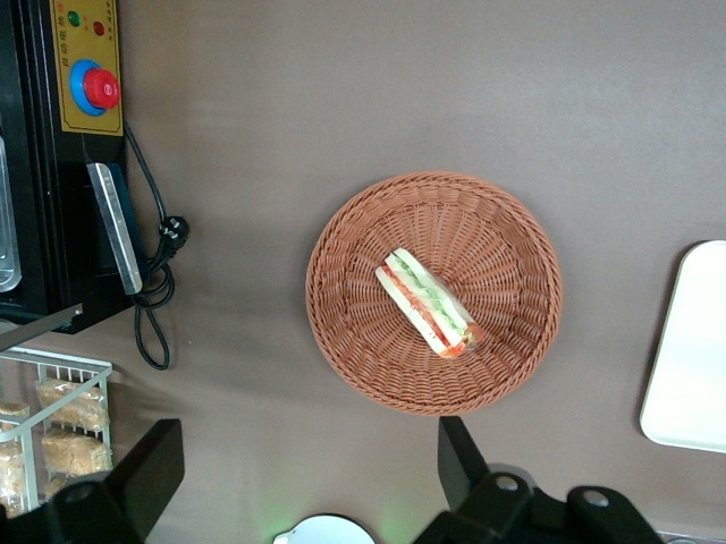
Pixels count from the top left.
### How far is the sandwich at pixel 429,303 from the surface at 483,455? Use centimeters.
27.8 cm

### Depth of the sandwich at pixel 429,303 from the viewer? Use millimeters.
470 mm

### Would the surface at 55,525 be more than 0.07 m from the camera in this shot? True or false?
true

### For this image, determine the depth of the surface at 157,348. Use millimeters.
645 mm

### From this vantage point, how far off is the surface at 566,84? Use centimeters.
47.9 cm

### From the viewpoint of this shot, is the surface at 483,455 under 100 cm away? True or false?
true

